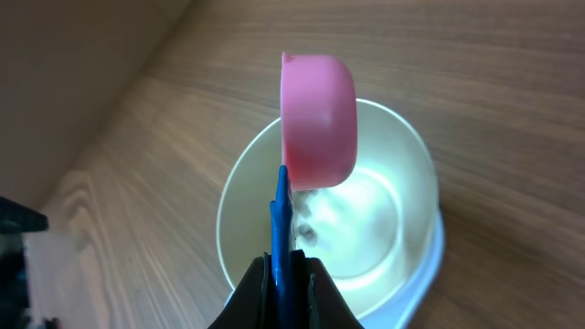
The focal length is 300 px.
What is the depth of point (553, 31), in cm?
26.4
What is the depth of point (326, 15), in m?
0.45
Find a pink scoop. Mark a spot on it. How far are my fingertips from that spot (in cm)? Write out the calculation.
Where the fingertips would meet: at (288, 272), depth ≈ 9.5 cm
Pink scoop: at (317, 91), depth ≈ 12.2 cm
Forward = object depth - fingertip depth = 12.2 - 9.5 = 2.7 cm
Right of the fingertips ≈ 1.2 cm
Down from the fingertips ≈ -6.4 cm
Total distance = √(forward² + right² + down²) = √(2.7² + 1.2² + (-6.4)²) = 7.0 cm
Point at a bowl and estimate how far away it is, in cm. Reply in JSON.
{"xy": [366, 220], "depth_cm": 24.6}
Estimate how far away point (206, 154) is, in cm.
46.6
